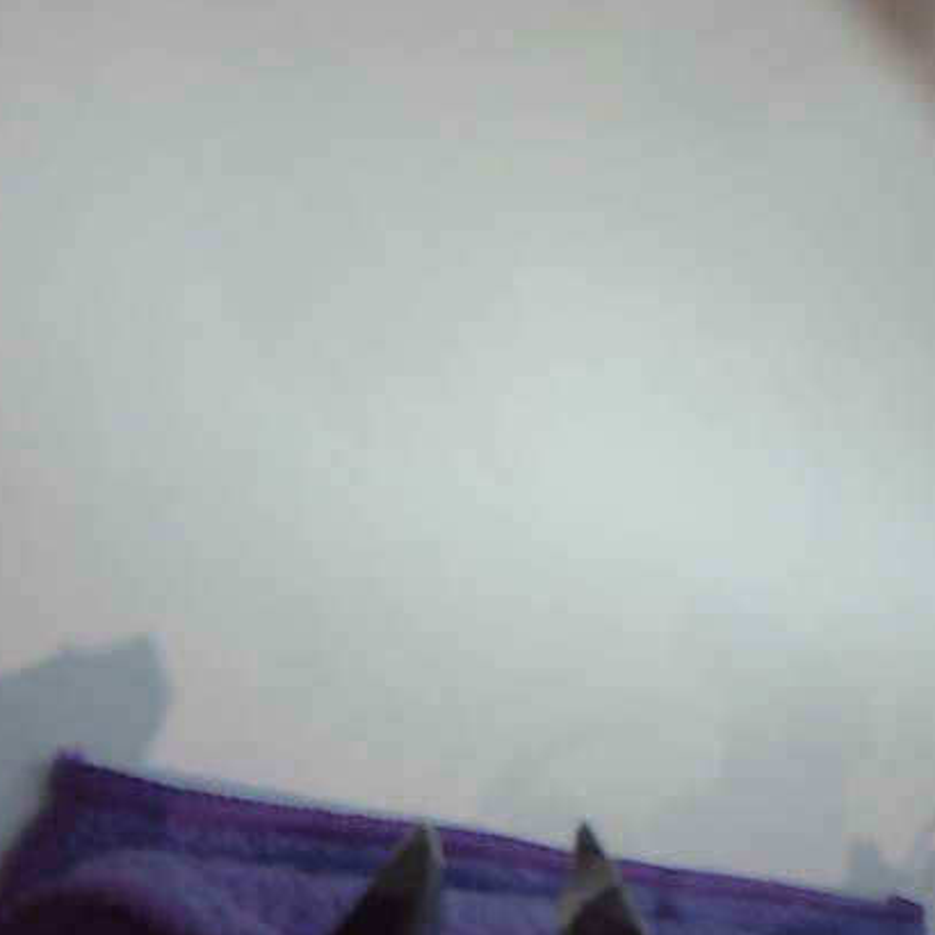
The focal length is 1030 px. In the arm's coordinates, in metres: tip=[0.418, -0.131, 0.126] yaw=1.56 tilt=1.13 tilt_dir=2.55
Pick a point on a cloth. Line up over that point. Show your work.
Cloth: at (142, 888)
Going straight down, the gripper lands at: (63, 842)
Offset right in the picture ≈ 0.008 m
Offset up in the picture ≈ -0.006 m
Picture right, in the arm's axes = (cos(yaw), sin(yaw)) = (cos(1.56), sin(1.56)) = (0.011, 1.000)
Picture up, in the arm's axes = (-sin(yaw), cos(yaw)) = (-1.000, 0.011)
Move = offset right × picture right + offset up × picture up = 0.008 × (0.011, 1.000) + (-0.006) × (-1.000, 0.011) = (0.006, 0.008) m
Goal = tip + move = (0.418, -0.131) + (0.006, 0.008) = (0.424, -0.123) m
Distance to move = √(0.006² + 0.008²) = 0.010 m
Lined up before moving (within 0.02 m)? 0.010 < 0.02, so yes
